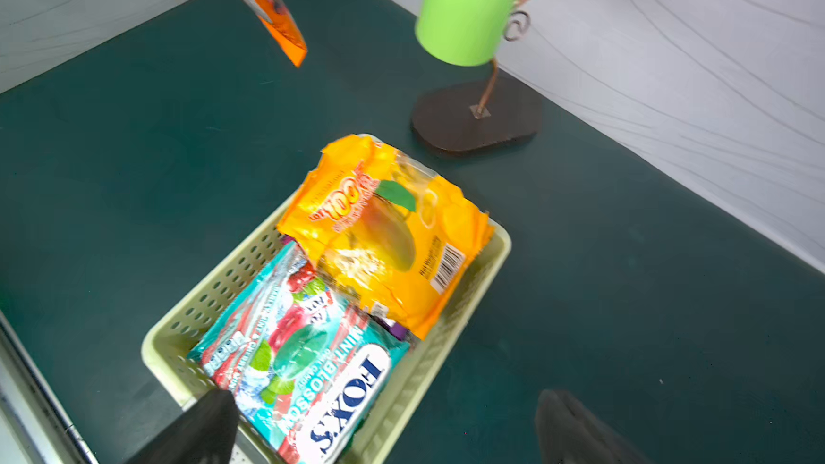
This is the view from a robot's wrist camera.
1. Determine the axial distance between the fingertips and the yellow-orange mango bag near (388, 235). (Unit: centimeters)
The axial distance from the jaws to the yellow-orange mango bag near (388, 235) is 18.7 centimeters.
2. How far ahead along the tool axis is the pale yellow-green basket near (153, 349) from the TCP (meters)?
Projected onto the approach axis, the distance from the fingertips to the pale yellow-green basket near (153, 349) comes to 0.130 meters.
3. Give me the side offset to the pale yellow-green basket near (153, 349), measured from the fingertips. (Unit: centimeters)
The off-center distance of the pale yellow-green basket near (153, 349) from the gripper centerline is 19.2 centimeters to the left.
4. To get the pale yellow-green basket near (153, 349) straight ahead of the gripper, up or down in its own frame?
For pointing at the pale yellow-green basket near (153, 349), the required vertical shift in the tool frame is down.
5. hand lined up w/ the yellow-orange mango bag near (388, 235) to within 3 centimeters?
No.
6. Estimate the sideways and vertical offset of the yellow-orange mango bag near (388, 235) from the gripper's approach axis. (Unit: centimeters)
To line the gripper up with the yellow-orange mango bag near (388, 235) in its own frame, it should move 0.4 centimeters to the right and 4.4 centimeters down.
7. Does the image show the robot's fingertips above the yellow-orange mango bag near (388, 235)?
No.
